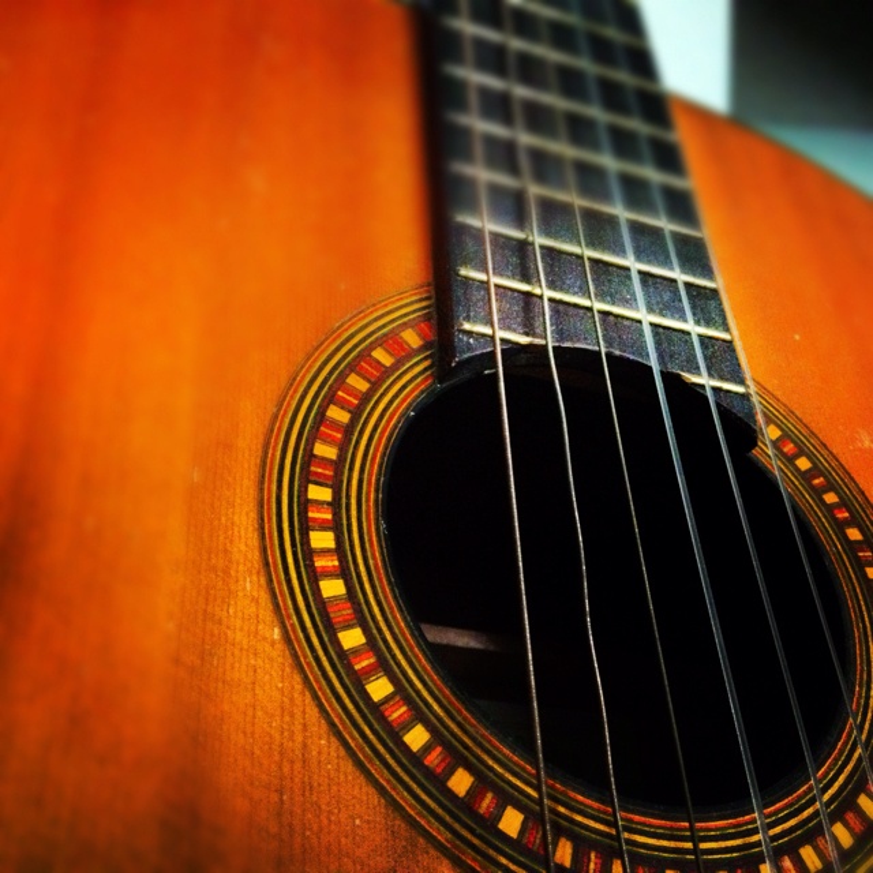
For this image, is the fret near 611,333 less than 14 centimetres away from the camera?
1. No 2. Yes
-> 1. No
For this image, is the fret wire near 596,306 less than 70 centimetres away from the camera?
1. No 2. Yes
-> 2. Yes
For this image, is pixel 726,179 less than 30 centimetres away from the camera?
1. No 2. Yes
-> 1. No
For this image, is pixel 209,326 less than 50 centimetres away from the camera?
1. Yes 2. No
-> 1. Yes
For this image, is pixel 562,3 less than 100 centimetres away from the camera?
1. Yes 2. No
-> 1. Yes
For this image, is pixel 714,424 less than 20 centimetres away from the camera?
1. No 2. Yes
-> 1. No
